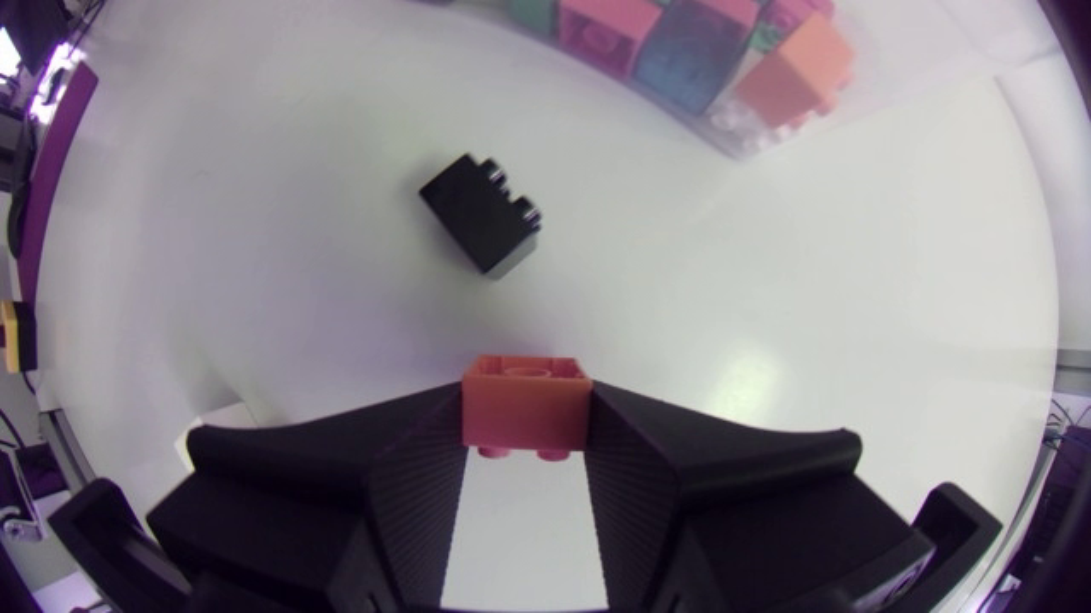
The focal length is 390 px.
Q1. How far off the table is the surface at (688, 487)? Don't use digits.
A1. nine centimetres

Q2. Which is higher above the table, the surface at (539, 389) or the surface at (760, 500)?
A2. the surface at (760, 500)

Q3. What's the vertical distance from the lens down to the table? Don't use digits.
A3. fourteen centimetres

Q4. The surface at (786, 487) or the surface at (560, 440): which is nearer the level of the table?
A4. the surface at (560, 440)

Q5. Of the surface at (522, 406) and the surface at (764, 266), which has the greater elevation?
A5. the surface at (522, 406)

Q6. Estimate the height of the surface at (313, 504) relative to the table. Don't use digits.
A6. ten centimetres

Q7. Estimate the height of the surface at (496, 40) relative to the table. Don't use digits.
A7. zero centimetres

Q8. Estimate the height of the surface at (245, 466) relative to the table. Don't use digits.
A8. ten centimetres

